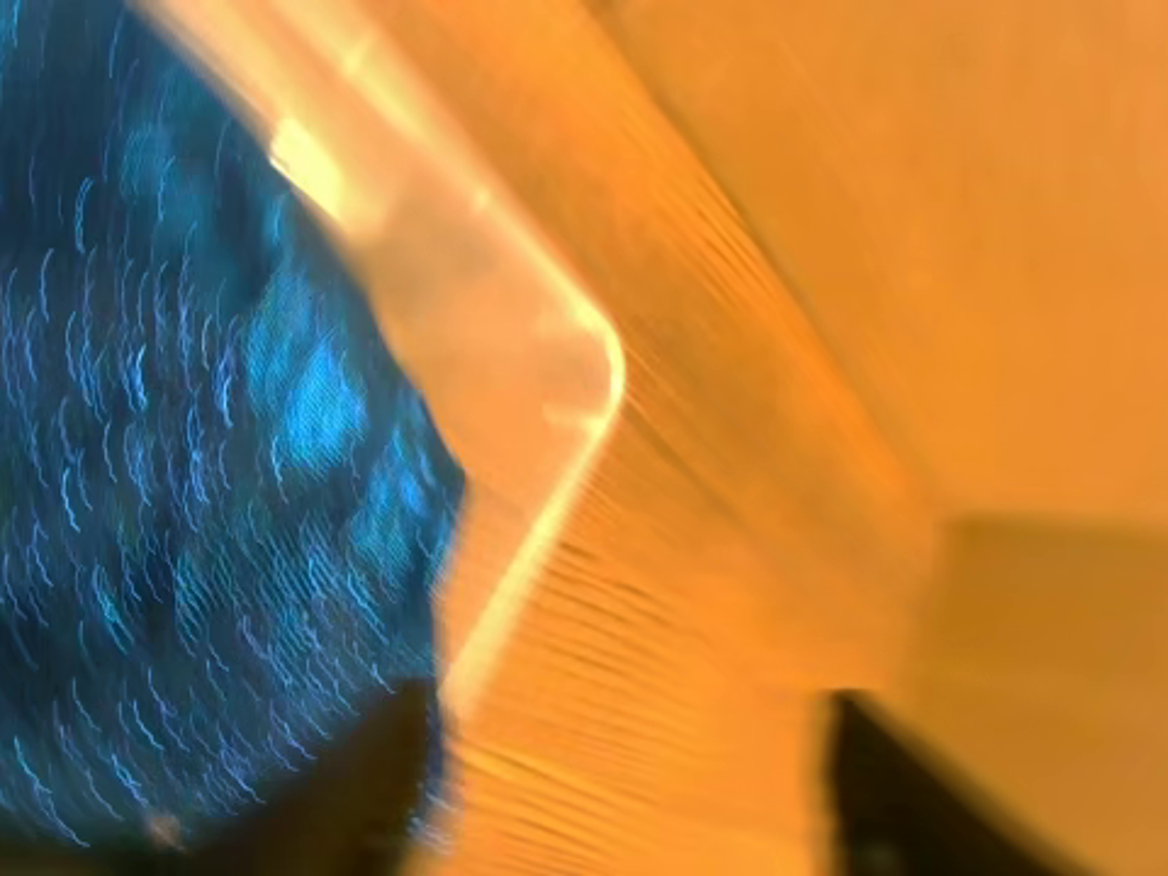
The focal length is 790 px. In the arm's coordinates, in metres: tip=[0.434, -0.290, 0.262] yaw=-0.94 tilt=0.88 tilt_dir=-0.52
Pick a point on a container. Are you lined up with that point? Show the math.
Container: at (504, 341)
Going straight down, the gripper lands at: (47, 458)
Offset right in the image ≈ 0.203 m
Offset up in the image ≈ 0.040 m
Image right, in the arm's axes = (cos(yaw), sin(yaw)) = (cos(-0.94), sin(-0.94)) = (0.590, -0.808)
Image up, in the arm's axes = (-sin(yaw), cos(yaw)) = (0.808, 0.590)
Move = offset right × image right + offset up × image up = 0.203 × (0.590, -0.808) + 0.040 × (0.808, 0.590) = (0.152, -0.140) m
Goal = tip + move = (0.434, -0.290) + (0.152, -0.140) = (0.586, -0.430) m
Distance to move = √(0.152² + (-0.140)²) = 0.207 m
Lined up (within 0.02 m)? 0.207 ≥ 0.02, so no
